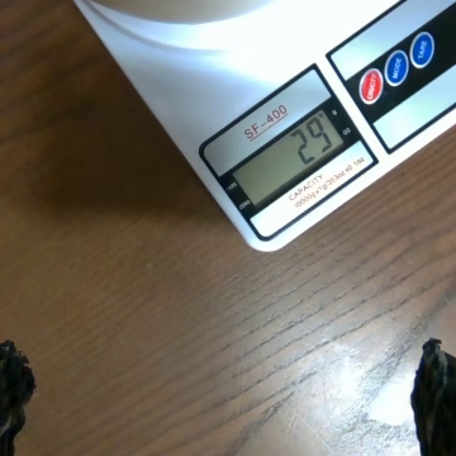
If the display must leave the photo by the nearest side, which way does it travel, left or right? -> right
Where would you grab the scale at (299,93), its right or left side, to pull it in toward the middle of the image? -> left
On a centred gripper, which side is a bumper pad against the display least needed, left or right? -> left
